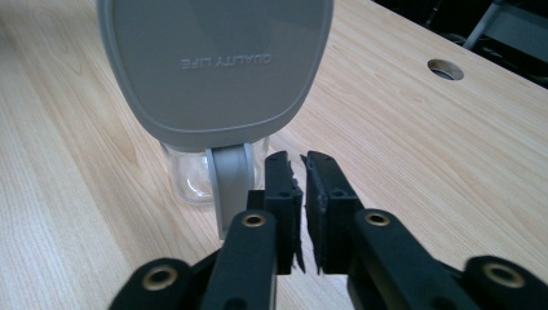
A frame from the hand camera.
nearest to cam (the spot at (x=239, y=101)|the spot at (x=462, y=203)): spot at (x=239, y=101)
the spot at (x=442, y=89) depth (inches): 14.1
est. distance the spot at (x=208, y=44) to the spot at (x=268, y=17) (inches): 0.9
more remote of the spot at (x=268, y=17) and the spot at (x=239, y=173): spot at (x=239, y=173)
